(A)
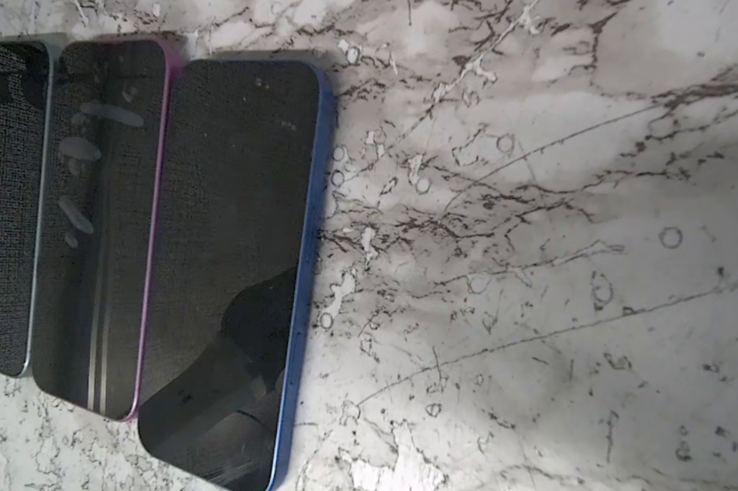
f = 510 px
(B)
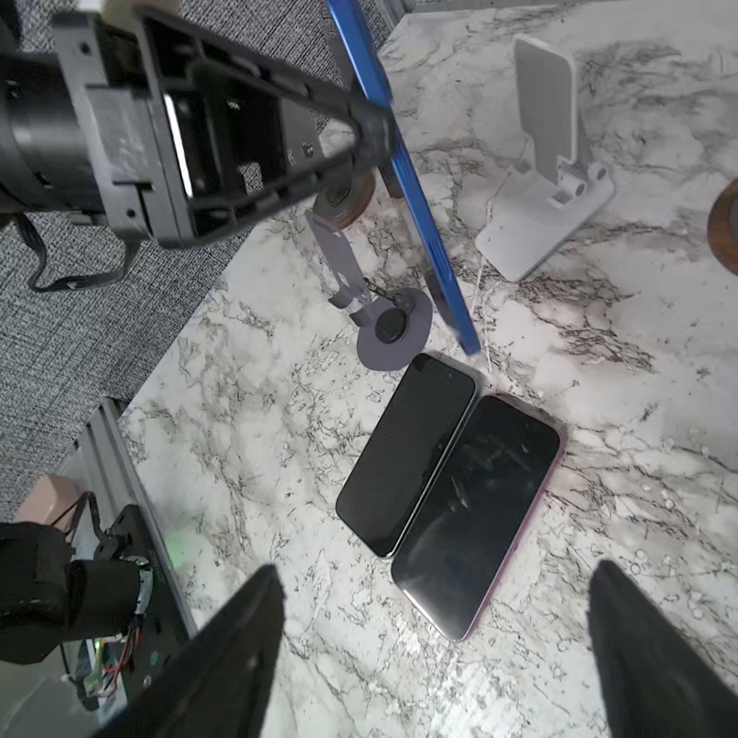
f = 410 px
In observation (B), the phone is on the right.
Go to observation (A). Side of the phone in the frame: left.
